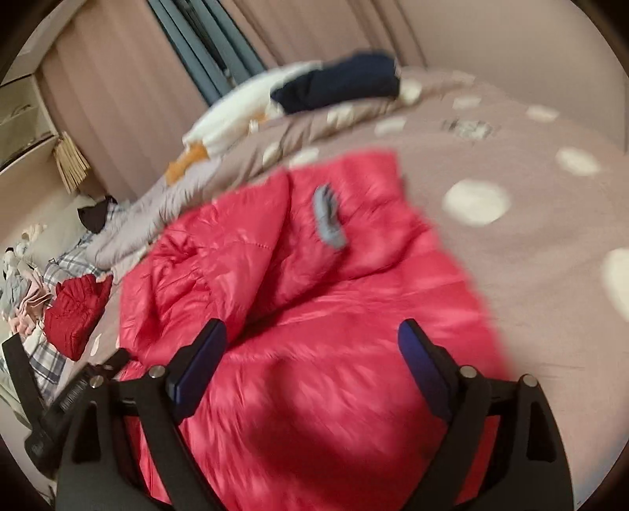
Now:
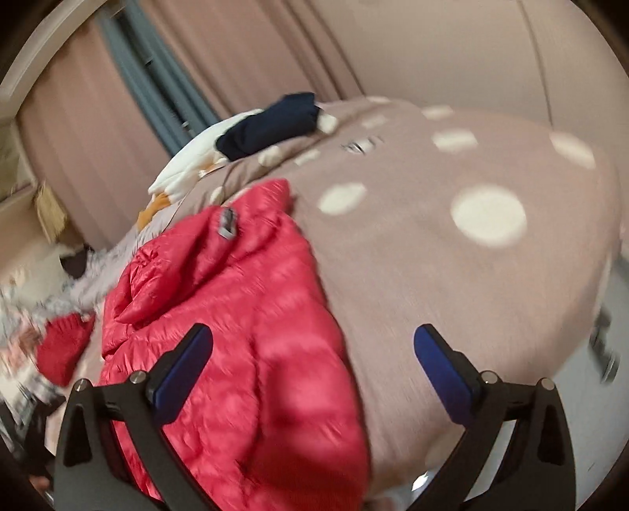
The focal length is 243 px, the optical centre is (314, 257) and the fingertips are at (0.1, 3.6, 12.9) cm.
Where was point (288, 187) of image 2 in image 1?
[395, 167]
